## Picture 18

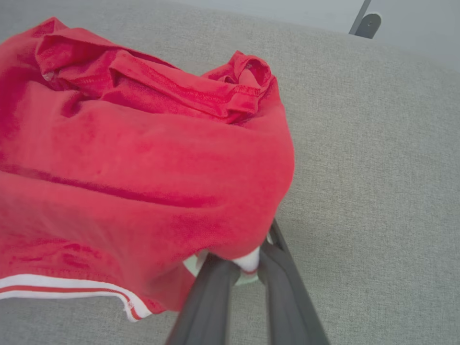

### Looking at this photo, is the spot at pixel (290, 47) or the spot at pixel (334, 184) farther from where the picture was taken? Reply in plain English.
The spot at pixel (290, 47) sits farther back.

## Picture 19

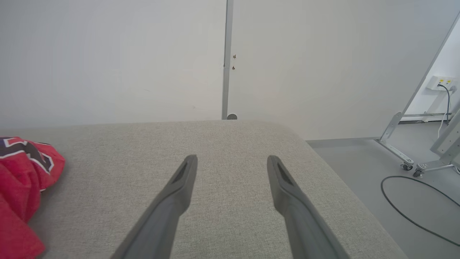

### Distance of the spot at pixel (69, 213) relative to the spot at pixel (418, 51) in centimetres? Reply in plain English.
Straight line: 125 centimetres.

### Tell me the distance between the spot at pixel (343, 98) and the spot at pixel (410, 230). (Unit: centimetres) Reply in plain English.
56 centimetres or so.

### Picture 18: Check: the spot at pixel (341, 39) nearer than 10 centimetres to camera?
no

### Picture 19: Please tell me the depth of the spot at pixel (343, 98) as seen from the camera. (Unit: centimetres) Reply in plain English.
I'd estimate 80 centimetres.

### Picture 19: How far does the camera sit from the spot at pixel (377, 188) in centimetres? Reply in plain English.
77 centimetres or so.

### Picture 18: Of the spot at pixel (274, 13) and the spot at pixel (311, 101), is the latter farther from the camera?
no

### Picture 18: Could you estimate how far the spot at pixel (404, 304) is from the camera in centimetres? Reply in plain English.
Looks like 19 centimetres.

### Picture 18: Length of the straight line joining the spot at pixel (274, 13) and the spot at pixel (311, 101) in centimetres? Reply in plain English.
Straight line: 33 centimetres.

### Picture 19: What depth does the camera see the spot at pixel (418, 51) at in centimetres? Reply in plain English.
75 centimetres from the camera.

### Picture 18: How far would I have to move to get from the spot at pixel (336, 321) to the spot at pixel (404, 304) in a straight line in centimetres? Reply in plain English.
Somewhere around 6 centimetres.

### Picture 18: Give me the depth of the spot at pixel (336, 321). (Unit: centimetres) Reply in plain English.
Approximately 18 centimetres.

